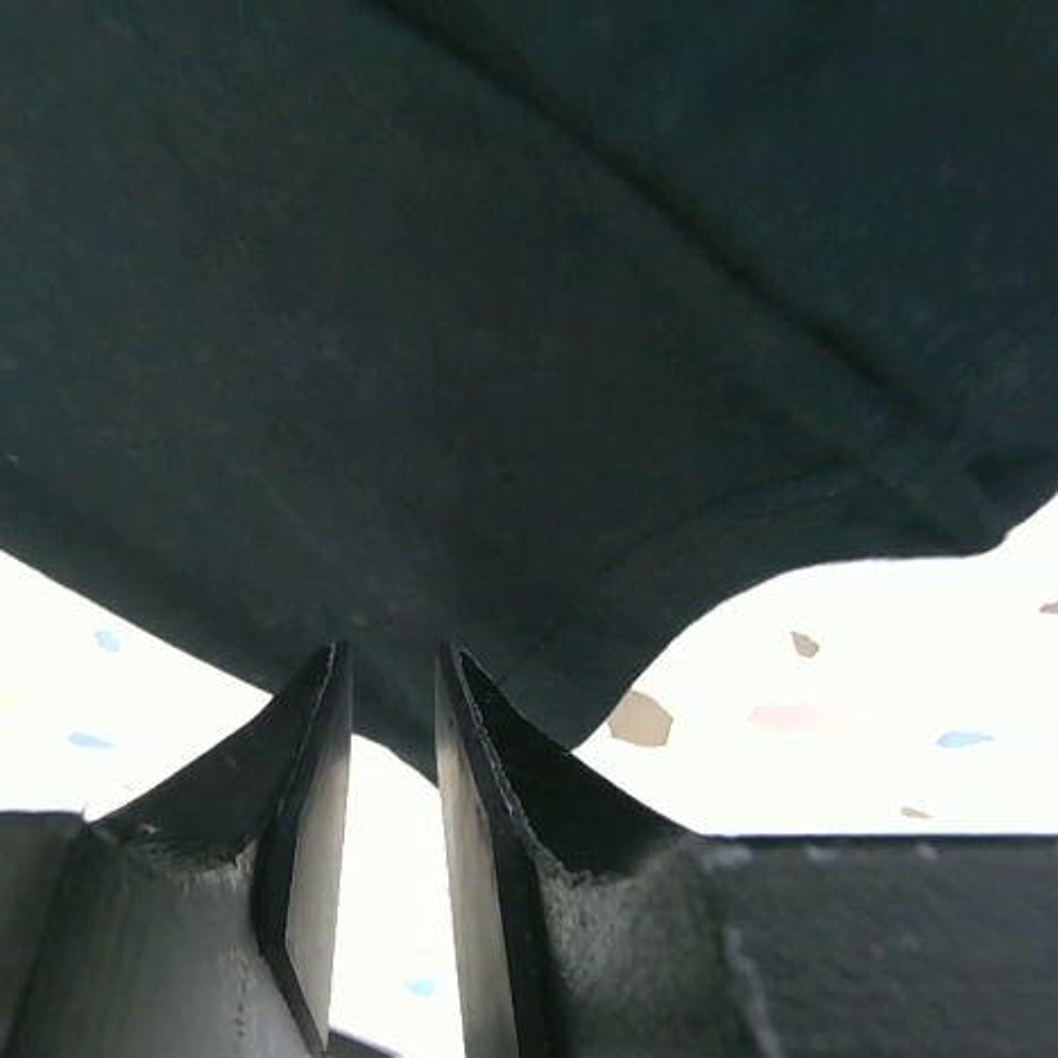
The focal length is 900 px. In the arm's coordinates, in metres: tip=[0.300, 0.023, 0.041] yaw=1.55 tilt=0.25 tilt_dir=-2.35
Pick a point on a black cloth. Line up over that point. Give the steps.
Black cloth: at (513, 329)
Going straight down, the gripper lands at: (419, 558)
Offset right in the image ~ 0.015 m
Offset up in the image ~ 0.048 m
Image right, in the arm's axes = (cos(yaw), sin(yaw)) = (cos(1.55), sin(1.55)) = (0.021, 1.000)
Image up, in the arm's axes = (-sin(yaw), cos(yaw)) = (-1.000, 0.021)
Move = offset right * image right + offset up * image up = 0.015 * (0.021, 1.000) + 0.048 * (-1.000, 0.021) = (-0.048, 0.016) m
Target = tip + move = (0.300, 0.023) + (-0.048, 0.016) = (0.252, 0.039) m
Distance to move = sqrt((-0.048)**2 + 0.016**2) = 0.051 m
Lined up to begin with (within 0.02 m)? 0.051 >= 0.02, so no
